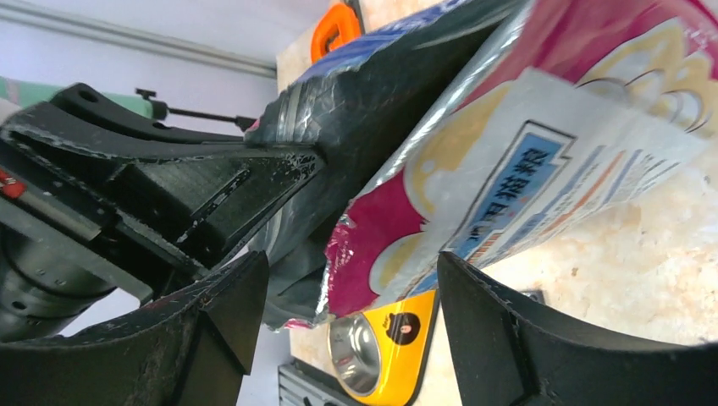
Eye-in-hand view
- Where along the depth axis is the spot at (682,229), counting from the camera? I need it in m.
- 0.296 metres
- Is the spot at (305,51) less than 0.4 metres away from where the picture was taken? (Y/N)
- N
